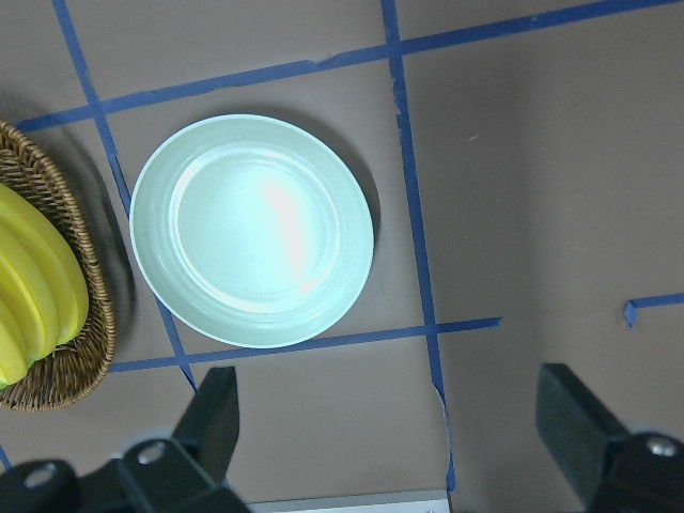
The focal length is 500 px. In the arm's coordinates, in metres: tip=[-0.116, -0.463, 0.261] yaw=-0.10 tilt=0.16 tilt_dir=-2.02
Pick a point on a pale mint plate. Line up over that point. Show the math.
Pale mint plate: pixel (252, 227)
Where the gripper would land: (388, 190)
Gap right in the image ≈ -0.112 m
Gap up in the image ≈ -0.029 m
Image right, in the arm's axes = (cos(yaw), sin(yaw)) = (cos(-0.10), sin(-0.10)) = (0.995, -0.100)
Image up, in the arm's axes = (-sin(yaw), cos(yaw)) = (0.100, 0.995)
Move = gap right × image right + gap up × image up = -0.112 × (0.995, -0.100) + (-0.029) × (0.100, 0.995) = (-0.114, -0.018) m
Target = tip + move = (-0.116, -0.463) + (-0.114, -0.018) = (-0.230, -0.481) m
Length of the move = √((-0.114)² + (-0.018)²) = 0.115 m
Lined up already (within 0.02 m)? 0.115 ≥ 0.02, so no
